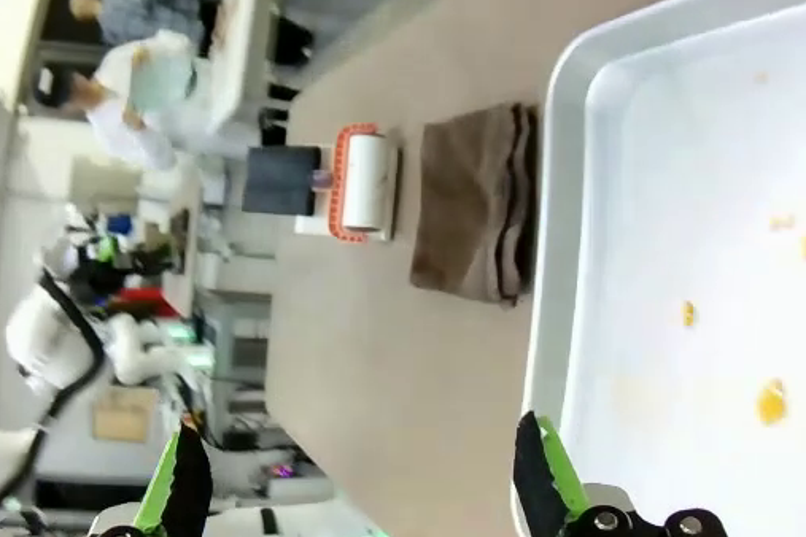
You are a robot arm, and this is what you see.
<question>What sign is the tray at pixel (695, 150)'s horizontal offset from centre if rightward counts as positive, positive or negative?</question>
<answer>positive</answer>
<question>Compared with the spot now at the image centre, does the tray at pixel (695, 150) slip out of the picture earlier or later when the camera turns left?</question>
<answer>earlier</answer>
